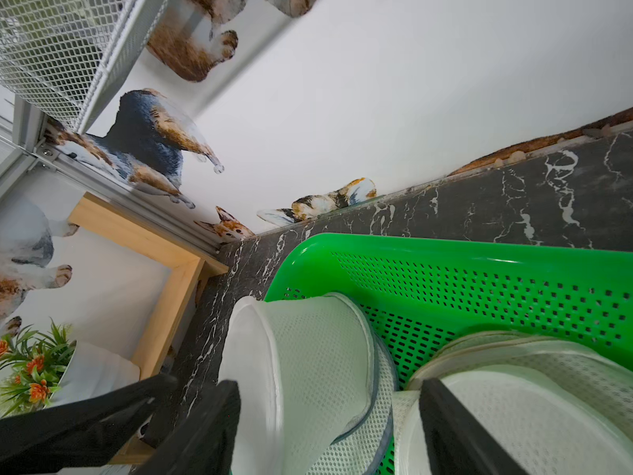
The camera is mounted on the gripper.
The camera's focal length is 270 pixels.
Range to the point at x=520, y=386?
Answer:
17.6 cm
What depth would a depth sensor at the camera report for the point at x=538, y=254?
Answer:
16.9 cm
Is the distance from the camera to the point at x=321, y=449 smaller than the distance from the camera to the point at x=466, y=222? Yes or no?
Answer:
yes
